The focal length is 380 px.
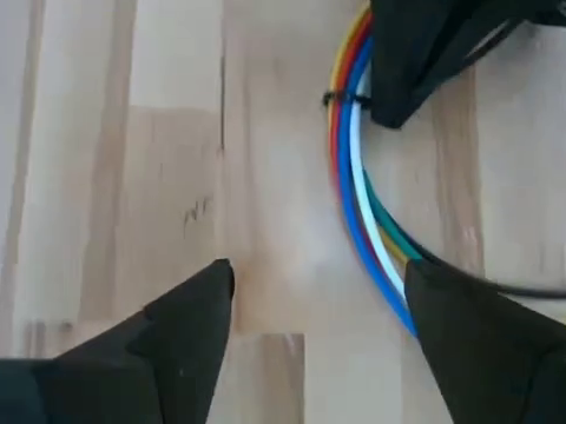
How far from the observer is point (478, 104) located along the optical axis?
20.3 cm

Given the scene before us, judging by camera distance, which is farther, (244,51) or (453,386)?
(244,51)

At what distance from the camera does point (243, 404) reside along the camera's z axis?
6.87 inches

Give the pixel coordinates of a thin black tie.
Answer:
(331, 97)

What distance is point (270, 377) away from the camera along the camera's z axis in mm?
177

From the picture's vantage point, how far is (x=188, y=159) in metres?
0.188

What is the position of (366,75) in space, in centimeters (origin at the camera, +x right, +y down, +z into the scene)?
(4.3, -7.1, 19.6)

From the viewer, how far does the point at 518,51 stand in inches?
8.21

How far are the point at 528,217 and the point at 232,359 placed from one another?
0.549ft

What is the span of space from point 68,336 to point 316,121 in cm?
15.5

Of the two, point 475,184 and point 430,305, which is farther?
point 475,184

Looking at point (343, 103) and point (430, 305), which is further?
point (343, 103)

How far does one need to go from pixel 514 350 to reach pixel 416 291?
0.123 ft

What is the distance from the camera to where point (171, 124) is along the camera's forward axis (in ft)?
0.621

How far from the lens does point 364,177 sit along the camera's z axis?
7.54 inches

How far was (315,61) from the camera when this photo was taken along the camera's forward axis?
0.199 m

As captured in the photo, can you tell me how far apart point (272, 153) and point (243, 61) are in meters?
0.051

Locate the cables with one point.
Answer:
[367,212]

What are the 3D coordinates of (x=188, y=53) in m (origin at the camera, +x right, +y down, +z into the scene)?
(-0.048, -0.081, 0.195)
